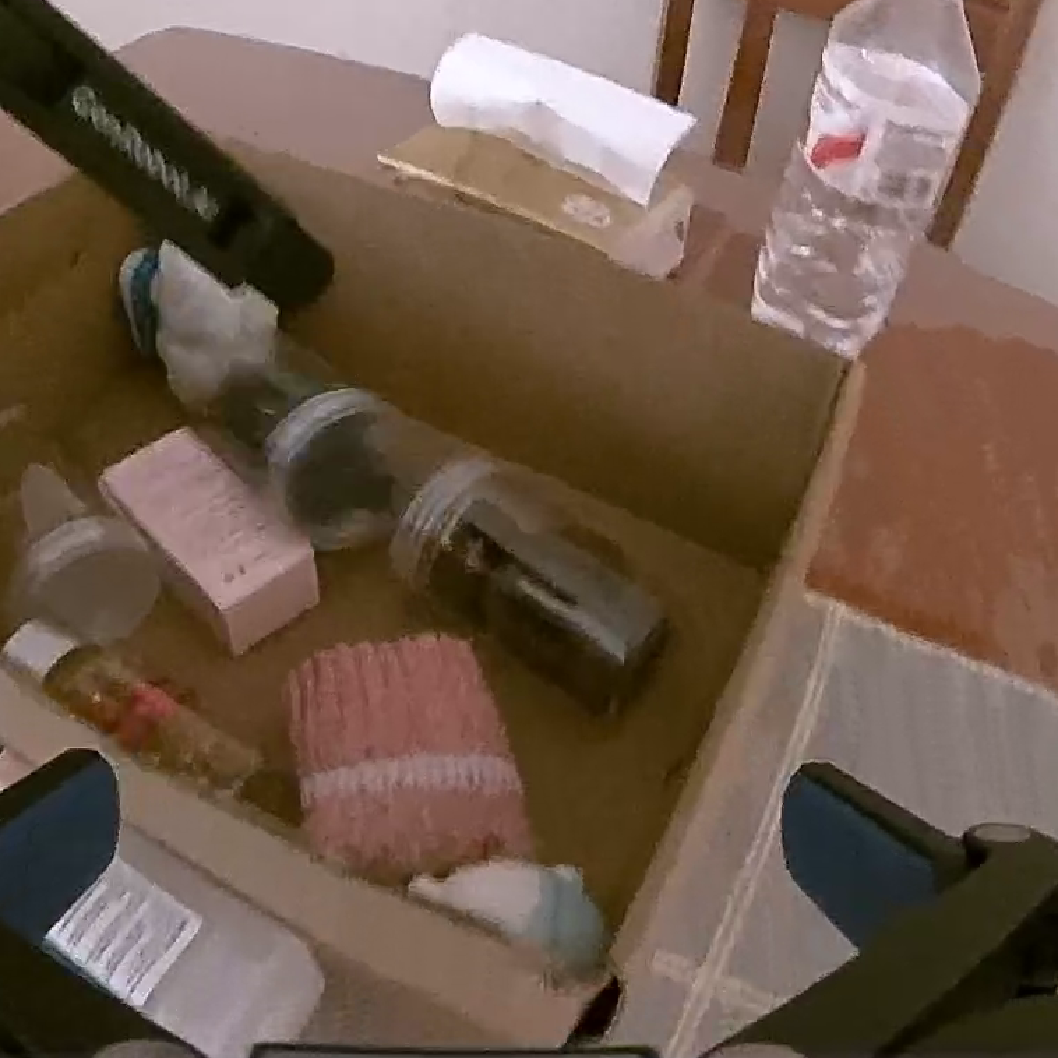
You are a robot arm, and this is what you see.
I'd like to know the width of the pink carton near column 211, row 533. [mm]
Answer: My estimate is 42mm.
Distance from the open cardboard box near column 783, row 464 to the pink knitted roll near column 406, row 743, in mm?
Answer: Somewhere around 160mm.
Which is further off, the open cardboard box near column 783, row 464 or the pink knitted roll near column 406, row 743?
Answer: The open cardboard box is the more distant one.
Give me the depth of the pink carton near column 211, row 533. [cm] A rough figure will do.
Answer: The depth is 35cm.
